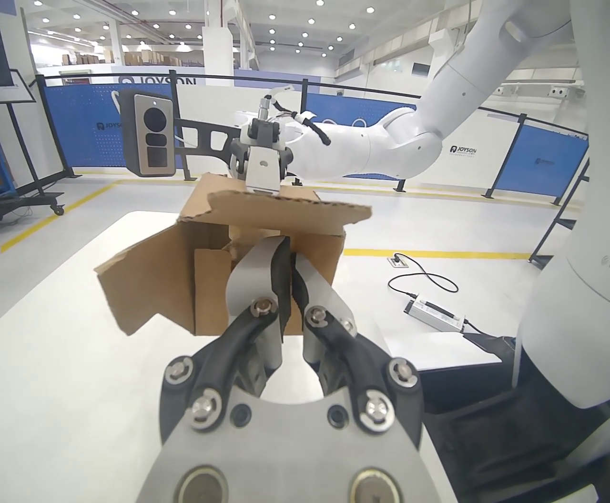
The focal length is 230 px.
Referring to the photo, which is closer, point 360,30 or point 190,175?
point 190,175

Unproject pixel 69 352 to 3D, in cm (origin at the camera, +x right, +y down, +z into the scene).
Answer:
(-29.3, 12.8, 28.1)

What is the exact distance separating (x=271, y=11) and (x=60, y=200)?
5.219 m

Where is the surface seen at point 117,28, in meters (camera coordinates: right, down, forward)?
(-2.958, -3.881, 3.453)

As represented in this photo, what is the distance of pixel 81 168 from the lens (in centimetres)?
274.2

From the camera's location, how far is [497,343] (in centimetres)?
66.7

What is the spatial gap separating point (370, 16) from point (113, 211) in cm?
597.0

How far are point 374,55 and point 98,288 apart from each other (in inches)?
270.15

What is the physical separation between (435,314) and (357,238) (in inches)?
36.45

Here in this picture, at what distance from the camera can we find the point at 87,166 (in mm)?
2675

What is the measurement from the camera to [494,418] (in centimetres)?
53.3

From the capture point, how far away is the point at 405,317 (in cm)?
122.6

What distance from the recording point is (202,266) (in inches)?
4.81

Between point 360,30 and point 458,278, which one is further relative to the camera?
point 360,30

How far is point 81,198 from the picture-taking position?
2.185 m

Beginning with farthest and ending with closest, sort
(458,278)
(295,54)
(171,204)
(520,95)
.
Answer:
(295,54), (520,95), (171,204), (458,278)

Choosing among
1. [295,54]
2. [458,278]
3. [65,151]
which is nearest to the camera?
[458,278]

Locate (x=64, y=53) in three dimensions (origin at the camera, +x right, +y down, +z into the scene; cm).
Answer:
(-346.4, -309.5, 299.1)

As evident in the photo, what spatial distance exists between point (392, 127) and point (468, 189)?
3797 millimetres

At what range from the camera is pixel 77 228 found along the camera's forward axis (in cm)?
169.2

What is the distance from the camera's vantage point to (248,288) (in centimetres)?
9.5

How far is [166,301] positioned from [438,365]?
28.19 inches

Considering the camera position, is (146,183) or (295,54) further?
(295,54)
